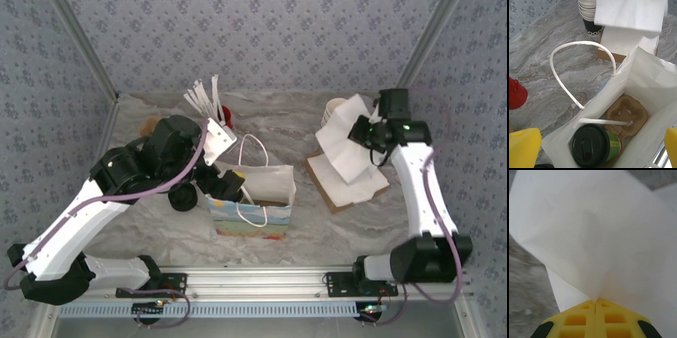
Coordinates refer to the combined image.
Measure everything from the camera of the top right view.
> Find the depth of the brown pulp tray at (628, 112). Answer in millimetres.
Approx. 439 millimetres.
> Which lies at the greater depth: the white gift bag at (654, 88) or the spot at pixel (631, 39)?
The spot at pixel (631, 39).
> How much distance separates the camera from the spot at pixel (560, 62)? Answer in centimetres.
Approx. 54.6 centimetres.
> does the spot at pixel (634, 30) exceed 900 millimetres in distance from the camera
No.
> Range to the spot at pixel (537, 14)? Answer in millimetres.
Approx. 665 millimetres.
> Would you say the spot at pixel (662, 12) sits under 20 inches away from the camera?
Yes.
